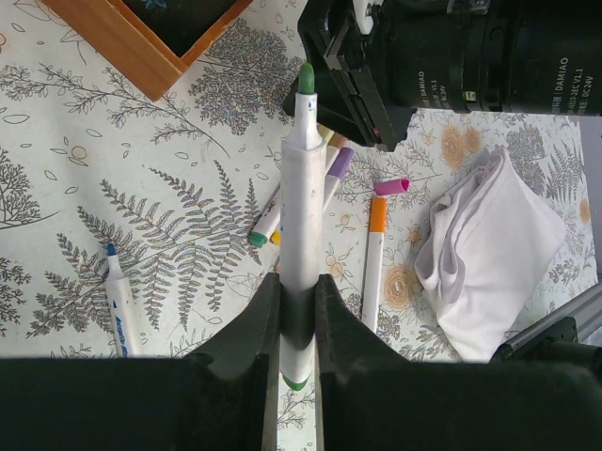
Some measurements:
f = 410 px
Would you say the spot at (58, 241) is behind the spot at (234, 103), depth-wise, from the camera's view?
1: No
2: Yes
1

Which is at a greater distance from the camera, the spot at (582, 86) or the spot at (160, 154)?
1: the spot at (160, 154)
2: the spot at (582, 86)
1

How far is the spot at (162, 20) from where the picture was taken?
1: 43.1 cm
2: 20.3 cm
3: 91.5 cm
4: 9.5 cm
2

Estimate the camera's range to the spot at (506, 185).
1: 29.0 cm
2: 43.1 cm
2

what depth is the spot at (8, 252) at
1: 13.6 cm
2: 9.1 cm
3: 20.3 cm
3

